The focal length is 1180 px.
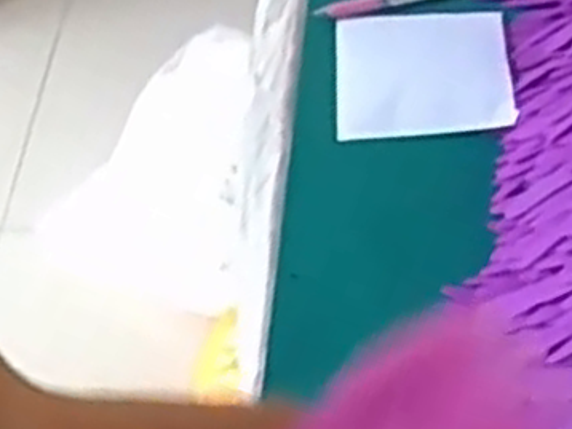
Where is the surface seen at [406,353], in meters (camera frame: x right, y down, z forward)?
(0.025, 0.029, 0.246)

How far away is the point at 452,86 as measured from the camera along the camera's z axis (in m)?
0.890

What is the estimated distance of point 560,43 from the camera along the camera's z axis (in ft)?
2.891

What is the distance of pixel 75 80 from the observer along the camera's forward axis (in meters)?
2.169

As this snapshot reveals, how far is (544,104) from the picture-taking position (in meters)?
0.840

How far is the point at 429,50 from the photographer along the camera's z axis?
93.0 cm

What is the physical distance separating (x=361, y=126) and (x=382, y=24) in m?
0.122

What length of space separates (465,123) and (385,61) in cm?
10.4

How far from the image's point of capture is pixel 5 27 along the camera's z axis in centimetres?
224.5

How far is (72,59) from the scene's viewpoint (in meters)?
2.230

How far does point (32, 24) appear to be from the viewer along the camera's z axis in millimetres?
2291

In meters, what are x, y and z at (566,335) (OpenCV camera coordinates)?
(0.163, 0.071, 0.677)

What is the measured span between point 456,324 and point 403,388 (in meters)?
0.018

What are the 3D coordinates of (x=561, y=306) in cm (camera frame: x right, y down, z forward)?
(16.4, 5.5, 69.0)

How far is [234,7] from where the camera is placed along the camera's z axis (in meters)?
2.135
